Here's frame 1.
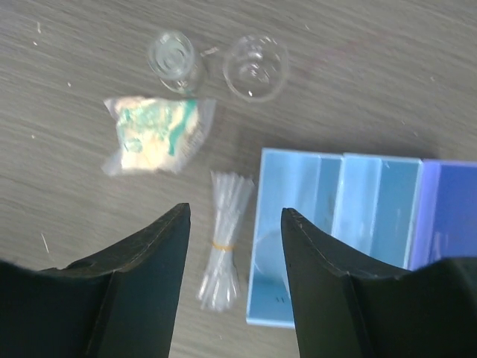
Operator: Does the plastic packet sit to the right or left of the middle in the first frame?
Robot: left
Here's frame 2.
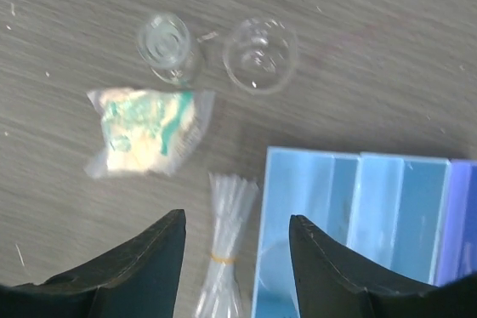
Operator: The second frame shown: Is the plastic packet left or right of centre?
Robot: left
